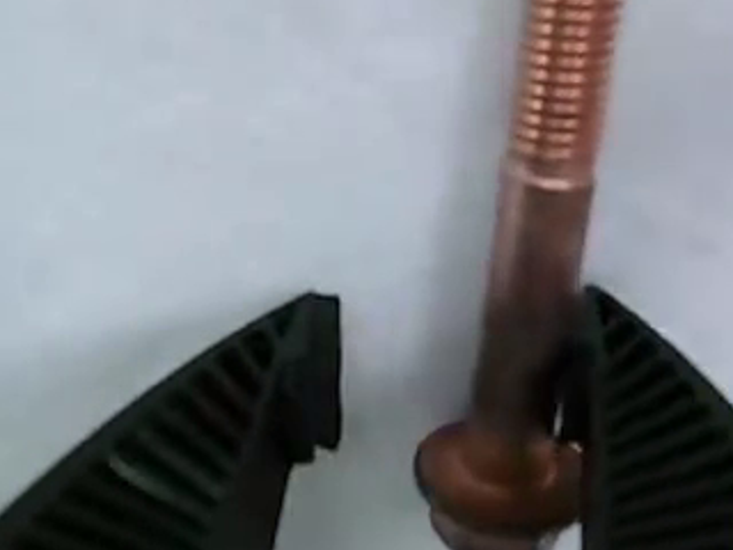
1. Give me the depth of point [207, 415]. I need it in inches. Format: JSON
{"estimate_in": 4.2}
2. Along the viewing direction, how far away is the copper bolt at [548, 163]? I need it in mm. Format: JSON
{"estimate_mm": 107}
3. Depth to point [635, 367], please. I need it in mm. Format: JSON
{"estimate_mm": 109}
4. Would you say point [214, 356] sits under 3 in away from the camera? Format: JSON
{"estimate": false}
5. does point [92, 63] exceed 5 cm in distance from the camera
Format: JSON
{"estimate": true}
